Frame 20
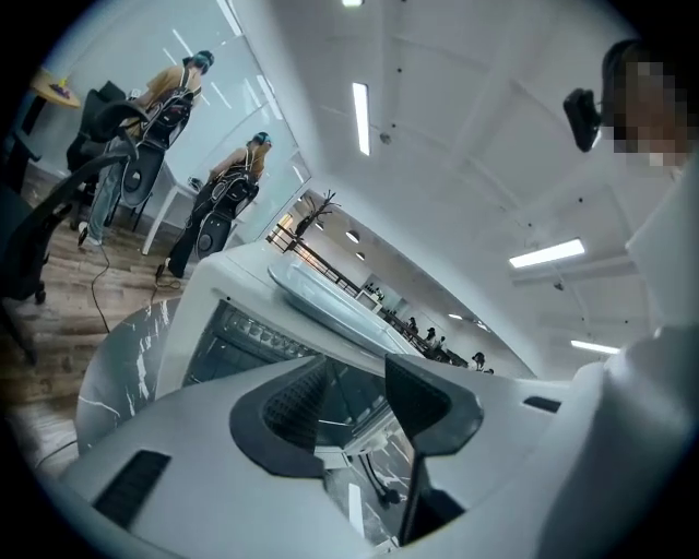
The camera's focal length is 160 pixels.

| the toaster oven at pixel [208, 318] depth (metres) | 0.11 |
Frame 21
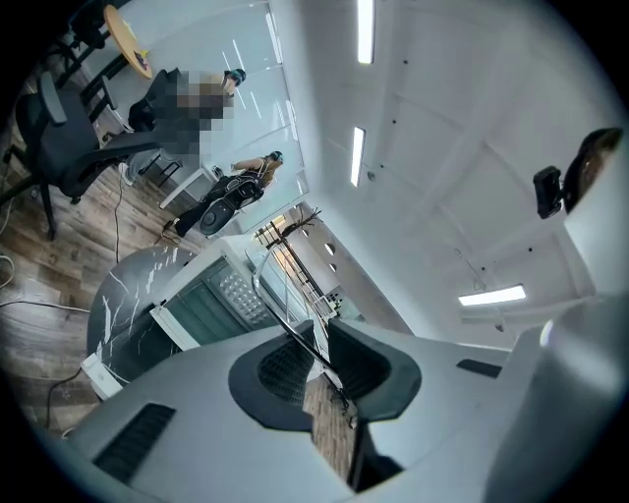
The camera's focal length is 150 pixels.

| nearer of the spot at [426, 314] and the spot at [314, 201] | spot at [426, 314] |
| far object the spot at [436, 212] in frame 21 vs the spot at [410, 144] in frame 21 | spot at [436, 212] in frame 21 |
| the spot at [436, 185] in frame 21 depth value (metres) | 2.14 |
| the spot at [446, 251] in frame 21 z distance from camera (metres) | 2.58 |
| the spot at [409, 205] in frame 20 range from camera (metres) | 3.46 |
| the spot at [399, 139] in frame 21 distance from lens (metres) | 2.19 |
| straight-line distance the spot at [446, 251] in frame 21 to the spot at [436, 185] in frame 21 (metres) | 1.40 |
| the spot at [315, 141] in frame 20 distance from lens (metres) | 2.73 |
